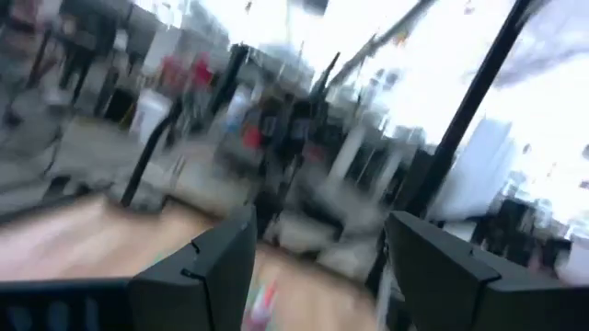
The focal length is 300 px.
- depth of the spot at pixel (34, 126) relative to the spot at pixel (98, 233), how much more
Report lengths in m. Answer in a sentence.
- The difference in camera distance, the spot at pixel (34, 126) minus the spot at pixel (98, 233), is 1.83 meters.
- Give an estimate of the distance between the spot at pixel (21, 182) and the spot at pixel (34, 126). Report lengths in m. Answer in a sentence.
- The vector from the spot at pixel (21, 182) to the spot at pixel (34, 126) has a length of 0.84 meters.
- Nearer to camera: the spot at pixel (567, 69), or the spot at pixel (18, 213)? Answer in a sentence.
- From the camera's viewpoint, the closer of the spot at pixel (567, 69) and the spot at pixel (18, 213) is the spot at pixel (18, 213).
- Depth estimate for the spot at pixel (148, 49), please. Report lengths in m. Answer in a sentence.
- The distance between the lens and the spot at pixel (148, 49) is 3.25 meters.
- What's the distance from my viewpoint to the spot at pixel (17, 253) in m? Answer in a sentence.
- Measured from the camera, the spot at pixel (17, 253) is 0.37 meters away.
